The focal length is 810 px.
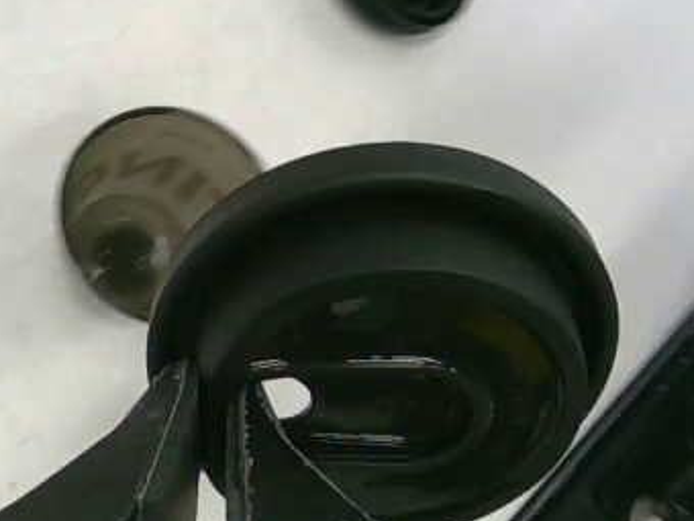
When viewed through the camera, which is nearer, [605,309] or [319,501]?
[319,501]

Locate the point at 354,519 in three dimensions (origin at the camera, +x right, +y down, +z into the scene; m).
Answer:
(0.001, 0.026, 0.080)

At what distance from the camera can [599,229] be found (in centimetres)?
53.8

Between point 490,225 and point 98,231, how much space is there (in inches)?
11.12

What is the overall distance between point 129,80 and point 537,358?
32.7 centimetres

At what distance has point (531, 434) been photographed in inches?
6.13

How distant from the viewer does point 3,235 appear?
36.9cm

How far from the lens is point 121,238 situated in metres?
0.387

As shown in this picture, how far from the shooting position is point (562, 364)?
0.142m

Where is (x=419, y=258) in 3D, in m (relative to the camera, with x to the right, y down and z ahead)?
(0.011, 0.000, 0.128)

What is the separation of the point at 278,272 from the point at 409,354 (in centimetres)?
2.8

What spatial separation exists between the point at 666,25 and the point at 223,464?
592 millimetres

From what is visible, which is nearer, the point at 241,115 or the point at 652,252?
the point at 241,115

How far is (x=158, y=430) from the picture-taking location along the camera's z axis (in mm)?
106

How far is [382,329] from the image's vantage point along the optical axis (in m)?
0.137

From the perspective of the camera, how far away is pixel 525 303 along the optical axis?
0.133 metres

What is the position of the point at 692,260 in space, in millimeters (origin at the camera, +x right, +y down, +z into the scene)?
(230, 1, 571)

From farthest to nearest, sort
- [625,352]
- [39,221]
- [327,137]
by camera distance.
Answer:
[625,352]
[327,137]
[39,221]

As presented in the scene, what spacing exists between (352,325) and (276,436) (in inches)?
1.36

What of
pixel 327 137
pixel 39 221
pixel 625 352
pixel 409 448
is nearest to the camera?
pixel 409 448

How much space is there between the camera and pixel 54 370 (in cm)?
36.7

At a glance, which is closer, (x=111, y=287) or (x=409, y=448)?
(x=409, y=448)

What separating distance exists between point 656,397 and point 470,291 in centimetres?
43.5
